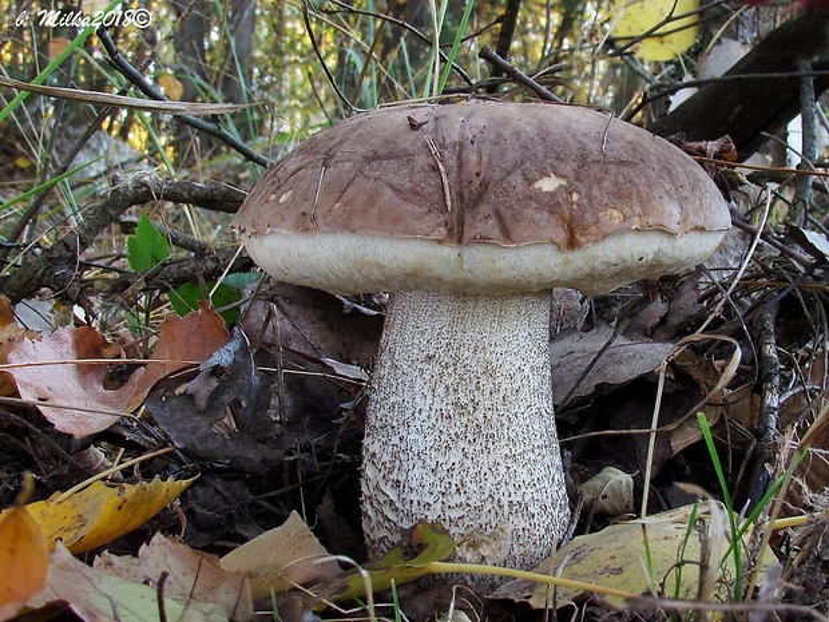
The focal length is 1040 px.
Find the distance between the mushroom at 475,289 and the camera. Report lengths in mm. 240 millimetres.
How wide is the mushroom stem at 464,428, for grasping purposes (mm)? That'd be about 48 millimetres.
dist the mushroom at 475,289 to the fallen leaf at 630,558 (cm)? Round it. roughly 7 centimetres
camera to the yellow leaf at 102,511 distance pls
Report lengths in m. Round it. Roughly 0.22 metres from the viewpoint.
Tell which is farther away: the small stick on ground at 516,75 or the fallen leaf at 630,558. It would be the small stick on ground.
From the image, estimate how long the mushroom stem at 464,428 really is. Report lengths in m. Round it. Estimated 0.07 metres.
